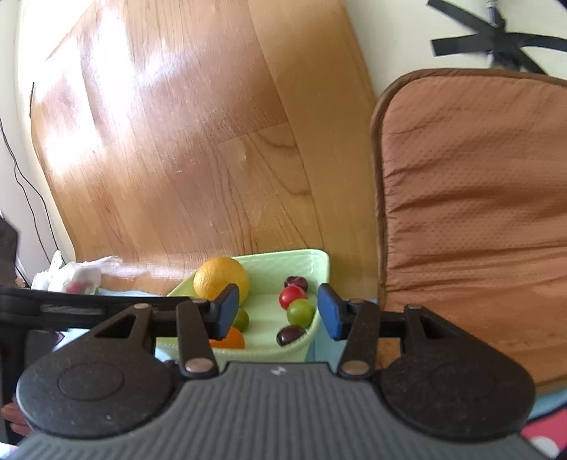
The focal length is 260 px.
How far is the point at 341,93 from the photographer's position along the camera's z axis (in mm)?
218

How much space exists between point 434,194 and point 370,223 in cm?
8.0

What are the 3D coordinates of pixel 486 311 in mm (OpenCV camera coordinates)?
(181, 74, 168)

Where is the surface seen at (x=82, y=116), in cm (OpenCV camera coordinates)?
(-34.8, -19.7, 34.6)

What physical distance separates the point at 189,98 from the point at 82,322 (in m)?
0.25

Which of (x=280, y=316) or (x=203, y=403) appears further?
(x=280, y=316)

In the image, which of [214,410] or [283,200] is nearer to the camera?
[214,410]

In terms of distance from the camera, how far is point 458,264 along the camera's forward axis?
8.93 inches

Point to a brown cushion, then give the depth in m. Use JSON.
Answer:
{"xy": [475, 212], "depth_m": 0.209}

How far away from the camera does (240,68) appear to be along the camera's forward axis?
0.23 m

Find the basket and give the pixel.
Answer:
(319, 264)

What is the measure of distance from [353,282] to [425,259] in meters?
0.09

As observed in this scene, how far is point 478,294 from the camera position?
0.627ft

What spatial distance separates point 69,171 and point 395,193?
1.965ft

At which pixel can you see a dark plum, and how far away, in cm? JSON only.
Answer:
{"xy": [291, 334], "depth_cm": 21.0}

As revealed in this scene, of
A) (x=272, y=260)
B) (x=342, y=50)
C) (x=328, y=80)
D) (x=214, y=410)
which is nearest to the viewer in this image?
(x=214, y=410)

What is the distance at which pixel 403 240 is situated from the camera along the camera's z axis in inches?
9.80

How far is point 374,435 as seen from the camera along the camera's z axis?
34 mm

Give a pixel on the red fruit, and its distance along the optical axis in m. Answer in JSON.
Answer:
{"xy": [291, 296], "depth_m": 0.268}

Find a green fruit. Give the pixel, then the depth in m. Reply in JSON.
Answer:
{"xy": [300, 312], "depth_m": 0.238}

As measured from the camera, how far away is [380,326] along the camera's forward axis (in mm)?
85

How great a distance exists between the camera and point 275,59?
21.2 centimetres
